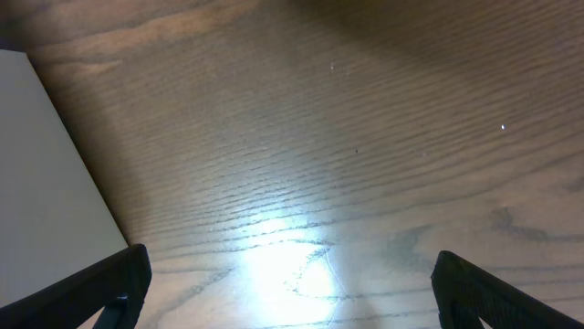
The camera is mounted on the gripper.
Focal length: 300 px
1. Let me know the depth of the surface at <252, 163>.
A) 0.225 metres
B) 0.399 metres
A
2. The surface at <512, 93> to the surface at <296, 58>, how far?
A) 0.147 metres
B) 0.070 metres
A
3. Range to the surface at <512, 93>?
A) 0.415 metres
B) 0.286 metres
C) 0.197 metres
C
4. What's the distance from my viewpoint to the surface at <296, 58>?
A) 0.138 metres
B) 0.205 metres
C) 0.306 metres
B
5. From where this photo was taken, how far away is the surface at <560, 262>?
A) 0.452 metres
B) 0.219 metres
B
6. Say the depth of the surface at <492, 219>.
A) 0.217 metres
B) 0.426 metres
A
